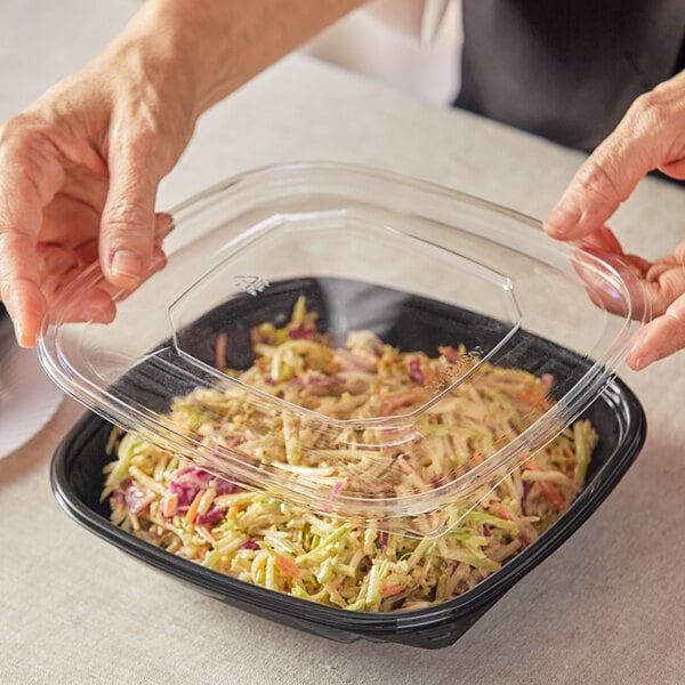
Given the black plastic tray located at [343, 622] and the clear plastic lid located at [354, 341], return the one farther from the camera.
clear plastic lid
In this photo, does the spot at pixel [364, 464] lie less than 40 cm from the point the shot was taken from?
no
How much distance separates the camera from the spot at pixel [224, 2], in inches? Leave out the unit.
36.1
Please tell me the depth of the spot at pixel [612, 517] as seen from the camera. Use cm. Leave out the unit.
80.6
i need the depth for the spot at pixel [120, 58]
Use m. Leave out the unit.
0.861
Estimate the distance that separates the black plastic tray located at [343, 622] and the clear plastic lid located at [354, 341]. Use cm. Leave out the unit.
16.9
